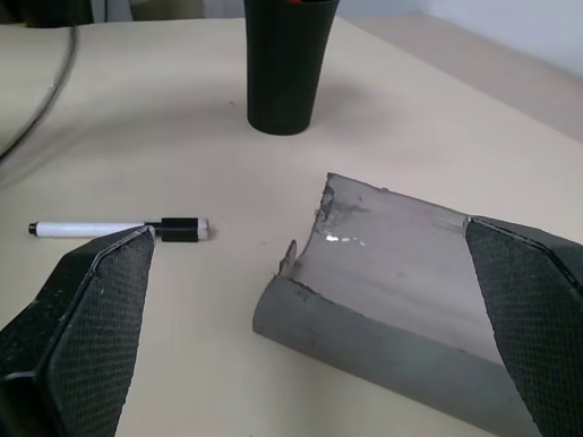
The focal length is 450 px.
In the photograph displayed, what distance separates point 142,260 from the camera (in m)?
0.094

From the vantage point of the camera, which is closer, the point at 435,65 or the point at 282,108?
the point at 282,108

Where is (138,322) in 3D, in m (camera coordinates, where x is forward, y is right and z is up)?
(0.090, -0.031, -0.021)

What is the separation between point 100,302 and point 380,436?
16.7 centimetres

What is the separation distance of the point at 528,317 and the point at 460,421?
151mm

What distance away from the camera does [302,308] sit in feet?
0.702

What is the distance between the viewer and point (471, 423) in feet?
0.673

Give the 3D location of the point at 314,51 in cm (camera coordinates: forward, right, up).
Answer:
(35.8, 1.8, 13.4)

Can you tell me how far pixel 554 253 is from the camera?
7.6 cm

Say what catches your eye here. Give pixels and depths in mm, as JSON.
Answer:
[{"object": "black cup", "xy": [288, 57], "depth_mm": 350}]

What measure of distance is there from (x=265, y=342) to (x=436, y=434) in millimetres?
88

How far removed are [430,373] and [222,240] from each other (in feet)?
0.479

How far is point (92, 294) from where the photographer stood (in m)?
0.067

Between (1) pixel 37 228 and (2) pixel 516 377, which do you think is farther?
(1) pixel 37 228

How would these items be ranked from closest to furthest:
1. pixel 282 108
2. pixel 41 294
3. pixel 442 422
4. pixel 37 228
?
pixel 41 294 → pixel 442 422 → pixel 37 228 → pixel 282 108

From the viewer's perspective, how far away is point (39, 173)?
0.321 m

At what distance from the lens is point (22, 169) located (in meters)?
0.323

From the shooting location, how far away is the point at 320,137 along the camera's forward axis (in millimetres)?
407
